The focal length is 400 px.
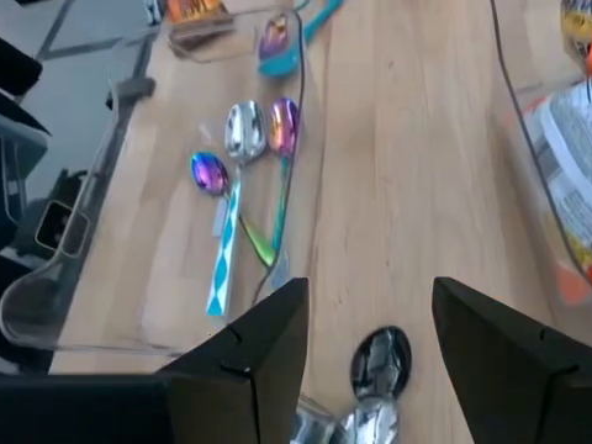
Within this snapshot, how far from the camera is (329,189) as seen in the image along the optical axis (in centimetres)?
34.3

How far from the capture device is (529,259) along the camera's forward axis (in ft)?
0.87

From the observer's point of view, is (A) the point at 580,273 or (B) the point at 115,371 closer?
(A) the point at 580,273

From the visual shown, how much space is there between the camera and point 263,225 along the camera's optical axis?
0.35 metres

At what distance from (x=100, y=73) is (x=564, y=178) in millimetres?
2082

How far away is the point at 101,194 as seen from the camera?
1.398ft

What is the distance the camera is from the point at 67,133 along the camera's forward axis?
69.77 inches

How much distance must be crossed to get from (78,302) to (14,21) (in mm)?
2676

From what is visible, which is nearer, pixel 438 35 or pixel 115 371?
pixel 115 371

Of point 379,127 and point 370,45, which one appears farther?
point 370,45

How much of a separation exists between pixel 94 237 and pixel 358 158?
265 mm

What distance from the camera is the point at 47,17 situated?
226.3cm

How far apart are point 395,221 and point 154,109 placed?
0.30m

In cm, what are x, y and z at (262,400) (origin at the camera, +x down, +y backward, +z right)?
(2.8, -6.3, -0.5)

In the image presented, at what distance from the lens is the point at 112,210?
1.349 ft

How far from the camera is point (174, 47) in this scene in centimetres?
49.3

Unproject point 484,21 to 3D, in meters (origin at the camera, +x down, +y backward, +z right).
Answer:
(-0.194, -0.370, 0.182)

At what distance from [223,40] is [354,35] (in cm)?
15.9

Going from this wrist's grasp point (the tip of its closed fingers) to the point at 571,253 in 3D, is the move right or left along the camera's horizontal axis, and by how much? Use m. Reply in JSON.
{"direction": "right", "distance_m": 0.138}

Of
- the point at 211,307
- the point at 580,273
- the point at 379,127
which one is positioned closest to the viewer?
the point at 580,273

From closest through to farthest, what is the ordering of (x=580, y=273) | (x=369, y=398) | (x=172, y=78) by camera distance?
1. (x=580, y=273)
2. (x=369, y=398)
3. (x=172, y=78)

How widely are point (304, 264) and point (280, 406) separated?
0.24 meters

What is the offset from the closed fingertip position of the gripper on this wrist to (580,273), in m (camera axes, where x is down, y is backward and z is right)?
(0.010, -0.103, 0.140)

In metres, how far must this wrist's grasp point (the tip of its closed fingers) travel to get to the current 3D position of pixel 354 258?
0.20

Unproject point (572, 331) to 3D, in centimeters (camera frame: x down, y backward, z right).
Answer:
(7.0, -23.9, 17.7)

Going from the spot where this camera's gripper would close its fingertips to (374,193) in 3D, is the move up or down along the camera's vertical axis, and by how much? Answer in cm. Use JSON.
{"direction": "up", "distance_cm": 4.3}

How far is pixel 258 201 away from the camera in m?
0.36
